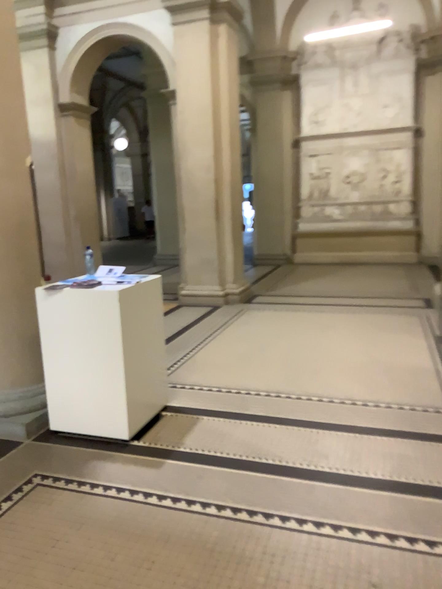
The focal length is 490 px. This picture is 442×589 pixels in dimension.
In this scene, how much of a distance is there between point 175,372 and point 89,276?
1.42m

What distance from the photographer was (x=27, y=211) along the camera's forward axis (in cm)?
328

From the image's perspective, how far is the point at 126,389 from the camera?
120 inches

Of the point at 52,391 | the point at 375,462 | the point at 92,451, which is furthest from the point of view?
the point at 52,391

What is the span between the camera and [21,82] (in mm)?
3326

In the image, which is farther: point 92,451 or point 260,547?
point 92,451

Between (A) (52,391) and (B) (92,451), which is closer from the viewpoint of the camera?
(B) (92,451)

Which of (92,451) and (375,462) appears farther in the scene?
(92,451)

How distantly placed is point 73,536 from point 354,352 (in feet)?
10.4

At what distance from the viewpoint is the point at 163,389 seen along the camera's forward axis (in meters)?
3.61

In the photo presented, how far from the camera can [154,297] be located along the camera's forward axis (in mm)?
3285

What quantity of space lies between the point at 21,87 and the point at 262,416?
2.79 metres

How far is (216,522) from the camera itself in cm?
229

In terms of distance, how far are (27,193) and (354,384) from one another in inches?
111

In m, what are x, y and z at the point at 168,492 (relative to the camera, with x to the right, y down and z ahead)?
(-0.27, 1.07, 2.54)

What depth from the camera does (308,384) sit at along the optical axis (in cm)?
393

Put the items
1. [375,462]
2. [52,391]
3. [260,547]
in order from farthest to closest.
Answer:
1. [52,391]
2. [375,462]
3. [260,547]

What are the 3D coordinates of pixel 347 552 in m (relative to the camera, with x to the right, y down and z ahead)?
(0.54, 1.12, 2.07)

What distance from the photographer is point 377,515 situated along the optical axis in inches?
90.1

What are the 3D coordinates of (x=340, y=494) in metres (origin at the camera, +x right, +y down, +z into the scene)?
(0.61, 1.05, 2.46)

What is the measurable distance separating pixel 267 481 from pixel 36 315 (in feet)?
5.80

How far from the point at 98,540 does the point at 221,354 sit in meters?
2.70

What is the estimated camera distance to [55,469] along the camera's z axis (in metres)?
2.80
